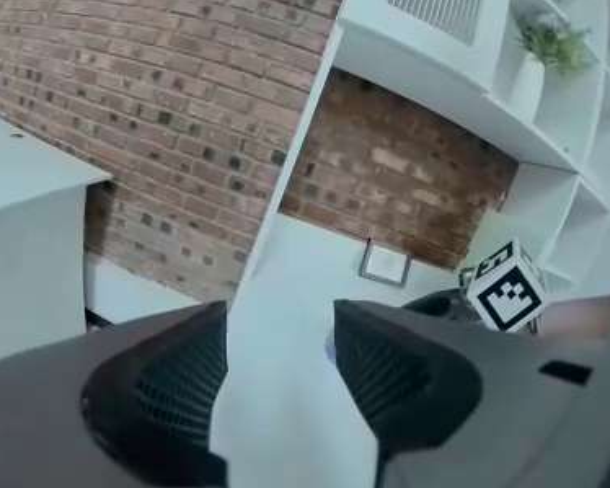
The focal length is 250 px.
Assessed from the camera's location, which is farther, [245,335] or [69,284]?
[69,284]

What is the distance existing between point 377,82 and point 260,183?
450 mm

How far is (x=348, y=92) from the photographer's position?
2.029ft

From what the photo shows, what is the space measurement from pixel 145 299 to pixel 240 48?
38.92 inches

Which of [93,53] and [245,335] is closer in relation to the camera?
[245,335]

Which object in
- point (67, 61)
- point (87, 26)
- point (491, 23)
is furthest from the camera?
point (67, 61)

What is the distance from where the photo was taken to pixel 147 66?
1.793 feet

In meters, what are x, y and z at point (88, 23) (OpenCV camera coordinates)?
(-0.763, -0.715, 0.445)

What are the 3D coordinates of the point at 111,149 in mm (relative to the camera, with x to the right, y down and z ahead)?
(-666, -290, 660)

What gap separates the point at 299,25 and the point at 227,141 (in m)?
0.413

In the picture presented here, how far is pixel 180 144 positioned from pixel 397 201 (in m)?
0.722

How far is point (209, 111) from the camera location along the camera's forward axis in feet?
2.060

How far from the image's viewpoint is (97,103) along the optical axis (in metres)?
0.584

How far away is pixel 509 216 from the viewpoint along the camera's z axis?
68.5 cm

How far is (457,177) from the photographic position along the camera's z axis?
0.753 metres

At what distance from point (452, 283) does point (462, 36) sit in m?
0.741

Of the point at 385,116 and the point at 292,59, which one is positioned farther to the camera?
the point at 385,116

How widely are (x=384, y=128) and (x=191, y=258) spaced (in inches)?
30.83

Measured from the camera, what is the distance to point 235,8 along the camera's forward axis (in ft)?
1.604

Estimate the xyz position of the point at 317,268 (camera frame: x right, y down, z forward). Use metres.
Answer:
(0.036, 0.073, 0.752)

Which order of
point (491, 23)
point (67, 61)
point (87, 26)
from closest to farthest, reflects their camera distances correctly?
point (491, 23) → point (87, 26) → point (67, 61)

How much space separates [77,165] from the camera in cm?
61.1

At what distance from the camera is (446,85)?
0.393 metres
